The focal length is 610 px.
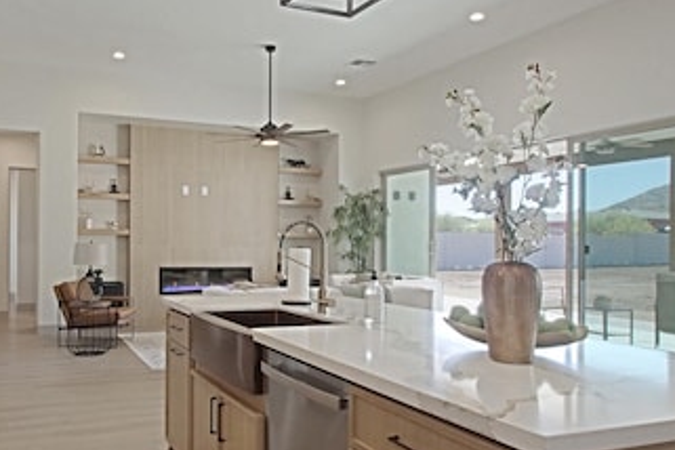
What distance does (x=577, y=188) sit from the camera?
6891 millimetres

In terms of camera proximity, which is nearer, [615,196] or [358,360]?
[358,360]

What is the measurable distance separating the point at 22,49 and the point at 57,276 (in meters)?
2.99

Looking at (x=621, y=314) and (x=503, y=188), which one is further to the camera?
(x=621, y=314)

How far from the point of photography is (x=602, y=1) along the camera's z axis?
21.4 ft

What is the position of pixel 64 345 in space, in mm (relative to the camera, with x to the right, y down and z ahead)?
(-3266, 1443, 6858)

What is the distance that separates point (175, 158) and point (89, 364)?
13.6ft

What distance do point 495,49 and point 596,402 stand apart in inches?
280

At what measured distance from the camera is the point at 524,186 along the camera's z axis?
1.87m

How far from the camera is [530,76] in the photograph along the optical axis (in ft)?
5.79

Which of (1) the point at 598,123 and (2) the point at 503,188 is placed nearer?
(2) the point at 503,188

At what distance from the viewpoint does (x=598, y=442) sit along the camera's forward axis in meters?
1.19

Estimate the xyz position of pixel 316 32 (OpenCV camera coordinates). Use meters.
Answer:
(-0.29, -2.21, 7.17)

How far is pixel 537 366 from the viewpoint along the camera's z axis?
1775mm

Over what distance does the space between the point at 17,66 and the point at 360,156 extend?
5502 mm

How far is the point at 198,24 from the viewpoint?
669 cm

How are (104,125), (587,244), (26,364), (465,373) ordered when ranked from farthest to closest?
(104,125), (587,244), (26,364), (465,373)

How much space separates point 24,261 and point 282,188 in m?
4.81

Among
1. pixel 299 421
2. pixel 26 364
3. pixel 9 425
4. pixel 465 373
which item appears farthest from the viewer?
pixel 26 364

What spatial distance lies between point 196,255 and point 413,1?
499cm

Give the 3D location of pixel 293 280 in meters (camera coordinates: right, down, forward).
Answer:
(-0.25, 0.30, 3.22)

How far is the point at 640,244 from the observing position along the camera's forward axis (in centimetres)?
644

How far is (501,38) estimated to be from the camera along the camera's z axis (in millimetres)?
7623
